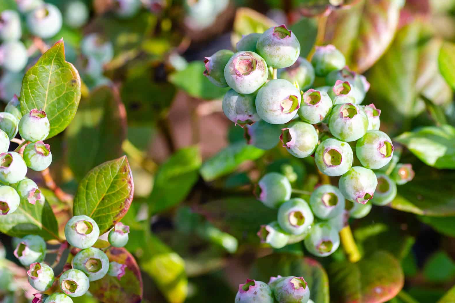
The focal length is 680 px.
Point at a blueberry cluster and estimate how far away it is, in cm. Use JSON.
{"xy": [308, 134], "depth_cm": 17.0}
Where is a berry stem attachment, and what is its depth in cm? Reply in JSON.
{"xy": [349, 244], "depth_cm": 21.4}
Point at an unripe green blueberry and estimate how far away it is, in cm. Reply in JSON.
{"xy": [279, 47], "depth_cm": 16.8}
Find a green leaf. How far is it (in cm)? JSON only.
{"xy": [52, 88], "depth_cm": 18.3}
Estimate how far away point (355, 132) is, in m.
0.168
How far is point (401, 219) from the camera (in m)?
0.243
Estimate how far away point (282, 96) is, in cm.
16.3
